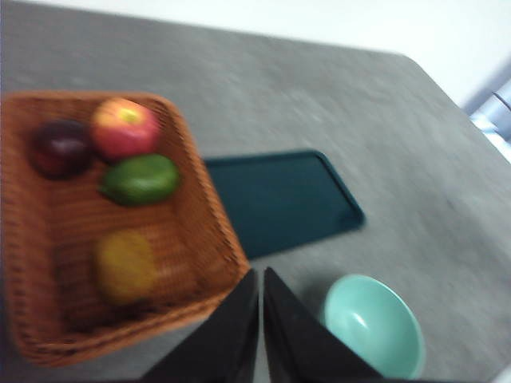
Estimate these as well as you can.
The dark tray near (286, 199) stays where it is. Does the mint-green bowl near (364, 313) need to be moved left or right to reach it?

left

From the gripper's fingertips, is the green fruit near (142, 179) farther than 40 centimeters away in a straight line?

no

Direction in the image for moving the mint-green bowl near (364, 313) to the dark tray near (286, 199)? Answer up or down.

up

